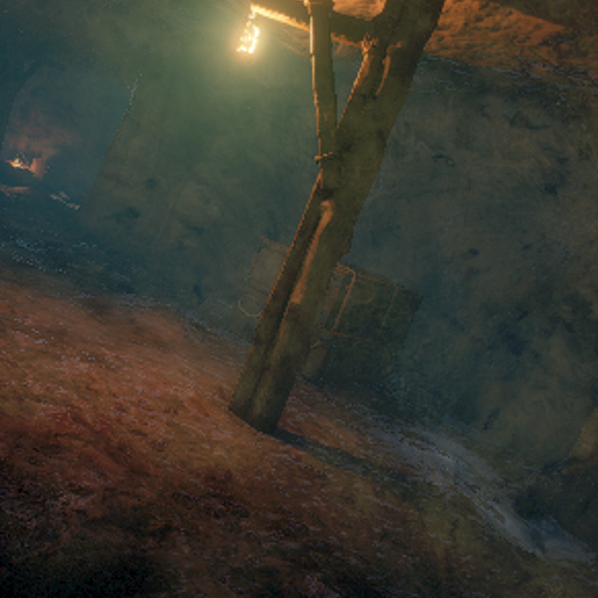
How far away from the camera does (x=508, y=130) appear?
11.8 m

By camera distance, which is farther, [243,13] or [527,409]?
[527,409]

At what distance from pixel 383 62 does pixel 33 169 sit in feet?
65.3

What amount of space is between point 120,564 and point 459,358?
982 centimetres

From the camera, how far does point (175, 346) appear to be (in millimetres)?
8877

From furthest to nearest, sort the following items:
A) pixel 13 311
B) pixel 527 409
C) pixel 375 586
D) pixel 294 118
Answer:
1. pixel 294 118
2. pixel 527 409
3. pixel 13 311
4. pixel 375 586

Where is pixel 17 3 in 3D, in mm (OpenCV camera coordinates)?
(-6481, -6817, 14221)

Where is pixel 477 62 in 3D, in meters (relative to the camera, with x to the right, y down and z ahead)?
(2.14, -2.96, 8.80)

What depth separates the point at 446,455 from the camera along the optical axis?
8839mm

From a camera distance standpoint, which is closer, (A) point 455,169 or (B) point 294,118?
(A) point 455,169

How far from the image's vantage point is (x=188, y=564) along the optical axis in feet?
13.1

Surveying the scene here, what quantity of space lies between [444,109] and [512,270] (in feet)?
10.3

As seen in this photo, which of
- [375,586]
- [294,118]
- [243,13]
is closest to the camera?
[375,586]

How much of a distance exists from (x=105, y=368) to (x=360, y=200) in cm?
314

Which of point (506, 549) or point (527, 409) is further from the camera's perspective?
point (527, 409)

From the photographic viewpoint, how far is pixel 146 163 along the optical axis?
1480cm

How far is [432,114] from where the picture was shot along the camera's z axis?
1280cm

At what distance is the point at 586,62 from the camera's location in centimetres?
776

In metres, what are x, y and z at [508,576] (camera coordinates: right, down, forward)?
(1.69, 2.33, 5.94)

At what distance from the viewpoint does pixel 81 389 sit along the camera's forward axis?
588cm

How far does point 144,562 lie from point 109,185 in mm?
12323

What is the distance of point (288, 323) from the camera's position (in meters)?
6.84

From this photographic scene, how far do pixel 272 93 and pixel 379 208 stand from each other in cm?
333
